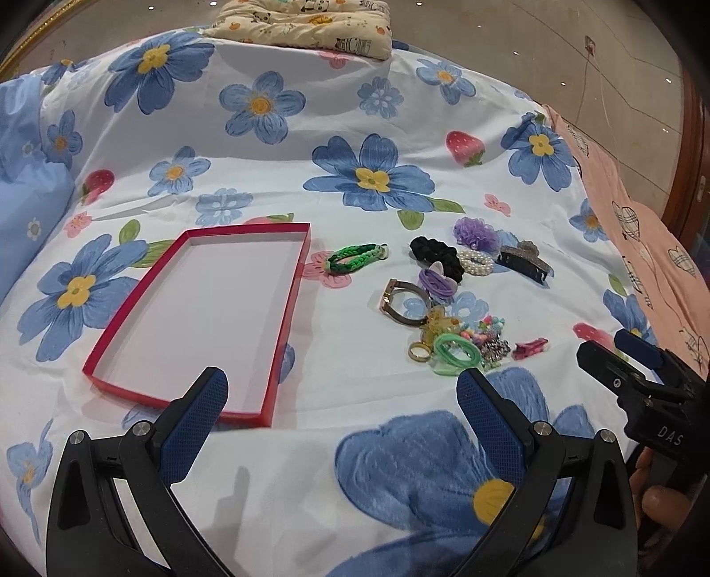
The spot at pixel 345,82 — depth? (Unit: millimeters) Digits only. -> 483
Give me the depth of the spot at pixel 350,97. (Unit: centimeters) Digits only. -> 50.8
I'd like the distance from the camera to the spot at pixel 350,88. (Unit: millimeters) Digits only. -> 494
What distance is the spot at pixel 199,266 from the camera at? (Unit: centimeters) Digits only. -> 35.0
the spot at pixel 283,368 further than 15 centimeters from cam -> Yes
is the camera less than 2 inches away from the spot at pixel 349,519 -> No
